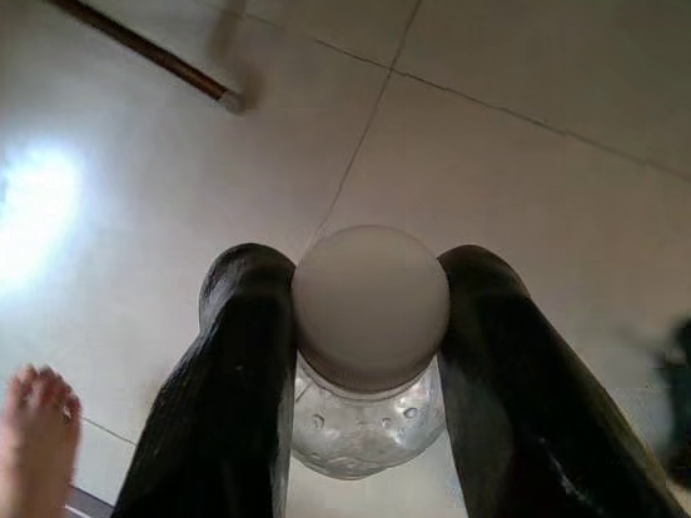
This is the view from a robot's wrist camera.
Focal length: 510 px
What is the direct line distance between pixel x=219, y=284 and pixel x=642, y=407? Use inches. Just the number.
Answer: 25.6
Distance of pixel x=9, y=148 from the lens? Use inches. Just the number.
Answer: 30.0
From where this photo was taken, how far away is pixel x=456, y=279? Use inches. Just the number.
Answer: 3.5
Report the depth value at pixel x=421, y=264. Use inches. Just the number.
Answer: 3.4
which one closer to camera, pixel x=642, y=407 or pixel x=84, y=119?
Answer: pixel x=642, y=407
